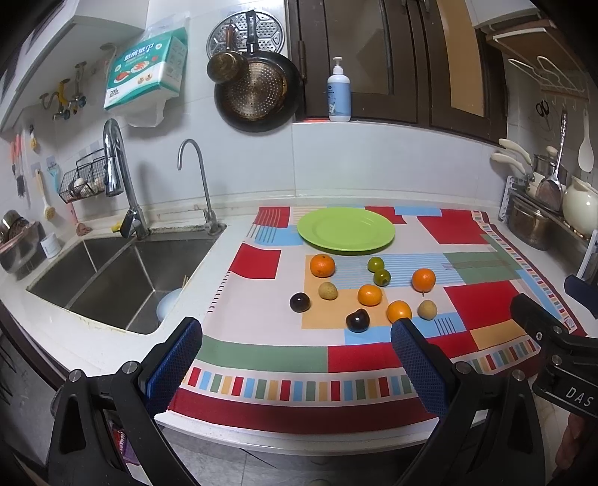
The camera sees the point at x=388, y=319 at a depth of 29 cm.
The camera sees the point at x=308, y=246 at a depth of 47 cm.
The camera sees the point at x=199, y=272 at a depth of 41 cm.
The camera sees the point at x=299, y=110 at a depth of 55 cm.
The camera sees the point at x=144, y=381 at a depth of 6 cm.
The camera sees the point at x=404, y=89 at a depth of 48 cm.
